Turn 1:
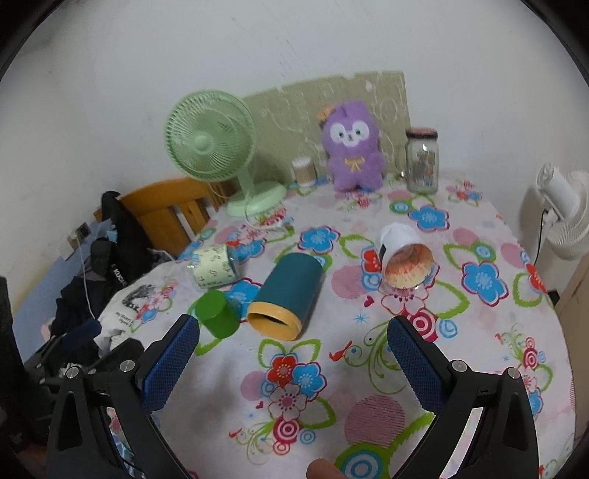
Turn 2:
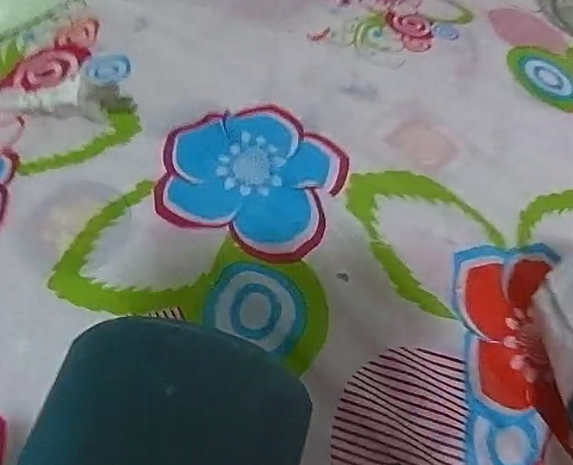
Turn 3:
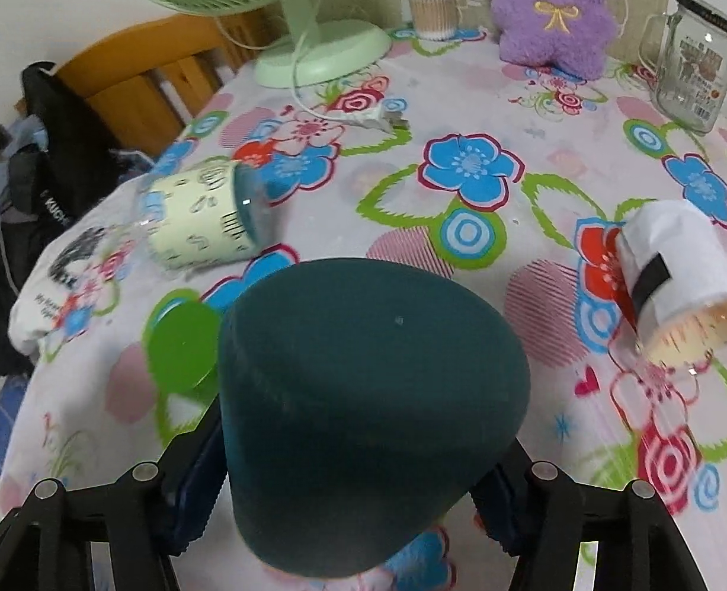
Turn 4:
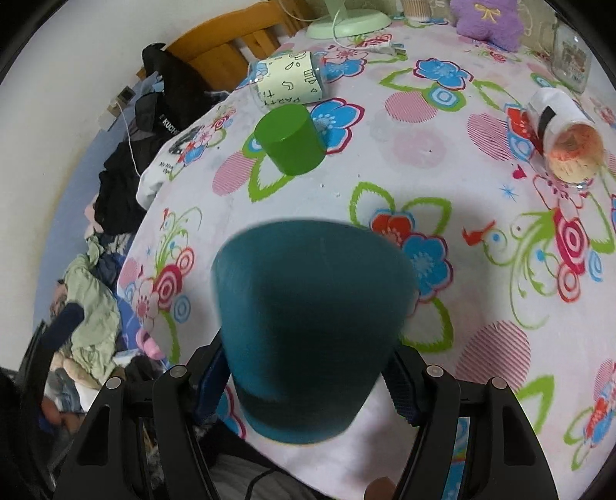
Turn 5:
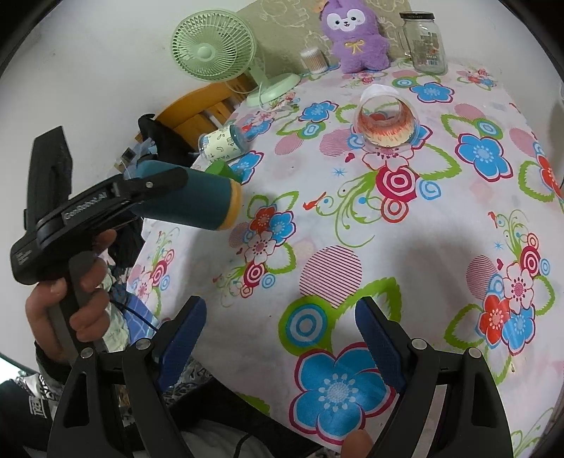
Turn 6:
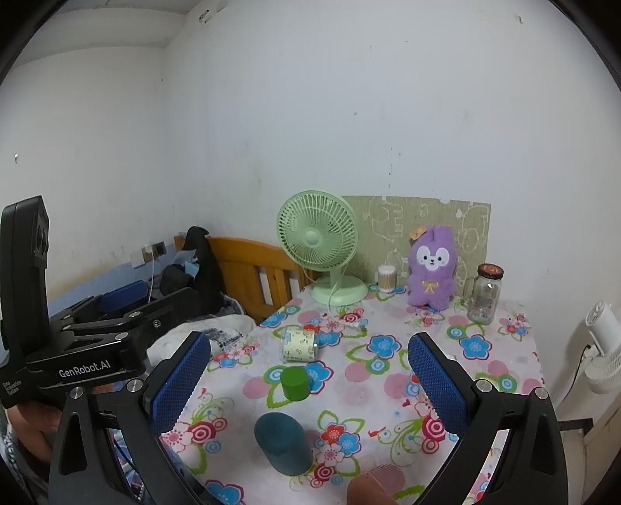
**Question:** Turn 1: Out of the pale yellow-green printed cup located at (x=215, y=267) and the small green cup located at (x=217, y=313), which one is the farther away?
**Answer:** The pale yellow-green printed cup.

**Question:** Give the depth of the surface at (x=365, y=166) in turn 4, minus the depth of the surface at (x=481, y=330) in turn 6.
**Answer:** -28.2 cm.

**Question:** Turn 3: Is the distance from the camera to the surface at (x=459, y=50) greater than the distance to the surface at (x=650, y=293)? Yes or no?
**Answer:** Yes.

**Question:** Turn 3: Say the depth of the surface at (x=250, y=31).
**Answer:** Approx. 41.5 cm.

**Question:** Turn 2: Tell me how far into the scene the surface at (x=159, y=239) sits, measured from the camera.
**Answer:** Approx. 19.0 cm.

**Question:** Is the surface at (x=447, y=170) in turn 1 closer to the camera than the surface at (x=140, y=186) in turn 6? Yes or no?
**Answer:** Yes.

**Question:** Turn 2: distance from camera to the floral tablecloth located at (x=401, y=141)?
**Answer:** Approx. 22.5 cm.

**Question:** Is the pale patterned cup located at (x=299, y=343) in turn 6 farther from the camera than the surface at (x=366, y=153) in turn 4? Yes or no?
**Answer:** Yes.

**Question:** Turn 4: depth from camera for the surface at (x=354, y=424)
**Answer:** Approx. 12.9 cm.

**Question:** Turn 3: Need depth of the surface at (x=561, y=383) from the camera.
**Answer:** Approx. 16.3 cm.

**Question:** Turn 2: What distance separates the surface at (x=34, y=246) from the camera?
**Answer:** Approx. 18.7 cm.

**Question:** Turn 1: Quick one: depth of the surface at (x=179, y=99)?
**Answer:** Approx. 52.8 cm.

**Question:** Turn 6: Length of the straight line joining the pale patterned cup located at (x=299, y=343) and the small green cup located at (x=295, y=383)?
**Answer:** Approx. 9.4 cm.

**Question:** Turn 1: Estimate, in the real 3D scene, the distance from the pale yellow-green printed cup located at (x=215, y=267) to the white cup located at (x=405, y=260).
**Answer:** Approx. 28.5 cm.

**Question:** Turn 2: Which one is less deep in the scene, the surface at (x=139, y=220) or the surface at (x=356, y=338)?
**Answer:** The surface at (x=356, y=338).

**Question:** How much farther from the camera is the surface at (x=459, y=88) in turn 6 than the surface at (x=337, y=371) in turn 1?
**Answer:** 19.5 cm.

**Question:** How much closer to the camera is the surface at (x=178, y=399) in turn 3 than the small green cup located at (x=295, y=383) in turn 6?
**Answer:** 17.3 cm.

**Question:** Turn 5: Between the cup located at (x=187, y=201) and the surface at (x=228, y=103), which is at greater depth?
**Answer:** The surface at (x=228, y=103).

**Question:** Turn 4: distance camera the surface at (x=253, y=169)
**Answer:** Approx. 22.6 cm.

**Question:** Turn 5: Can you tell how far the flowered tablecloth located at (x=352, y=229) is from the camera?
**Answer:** Approx. 20.3 cm.

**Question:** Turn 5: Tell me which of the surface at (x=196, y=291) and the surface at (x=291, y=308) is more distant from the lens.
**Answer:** The surface at (x=196, y=291).

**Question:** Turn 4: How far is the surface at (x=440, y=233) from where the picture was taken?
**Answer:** Approx. 14.3 cm.

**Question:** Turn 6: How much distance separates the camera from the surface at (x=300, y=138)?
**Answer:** Approx. 72.3 cm.

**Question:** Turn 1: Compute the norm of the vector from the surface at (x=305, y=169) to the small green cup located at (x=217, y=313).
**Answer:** Approx. 44.8 cm.

